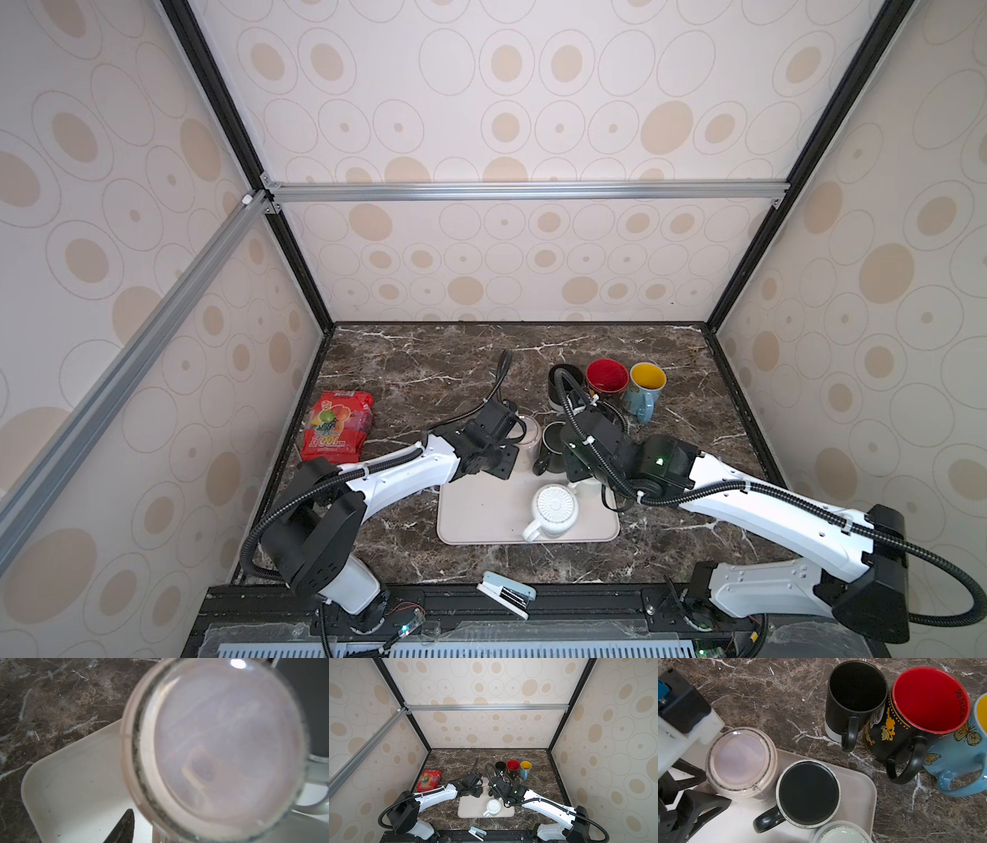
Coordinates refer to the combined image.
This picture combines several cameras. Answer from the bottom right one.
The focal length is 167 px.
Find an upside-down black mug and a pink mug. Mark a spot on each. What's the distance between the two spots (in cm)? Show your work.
Upside-down black mug: pixel (808, 794), depth ≈ 20.0 cm
Pink mug: pixel (741, 761), depth ≈ 18.9 cm
Gap across the image ≈ 8.5 cm
Depth gap = 20.0 - 18.9 = 1.1 cm
Distance = √(gap across the image² + depth gap²) = √(8.5² + 1.1²) = 8.6 cm
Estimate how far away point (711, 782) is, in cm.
18.3
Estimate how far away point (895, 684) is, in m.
0.23
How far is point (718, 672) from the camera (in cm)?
37.6
